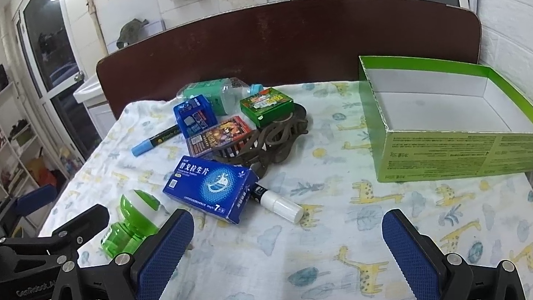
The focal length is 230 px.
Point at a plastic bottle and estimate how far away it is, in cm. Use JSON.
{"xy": [223, 93], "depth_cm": 33.7}
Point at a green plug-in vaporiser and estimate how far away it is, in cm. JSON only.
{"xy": [143, 213], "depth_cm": 16.6}
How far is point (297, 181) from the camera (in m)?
0.240
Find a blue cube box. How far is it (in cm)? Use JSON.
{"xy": [215, 188], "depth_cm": 21.0}
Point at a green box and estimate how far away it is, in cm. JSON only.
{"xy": [439, 118], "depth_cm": 28.4}
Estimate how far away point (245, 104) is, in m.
0.310
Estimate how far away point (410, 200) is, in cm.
19.5
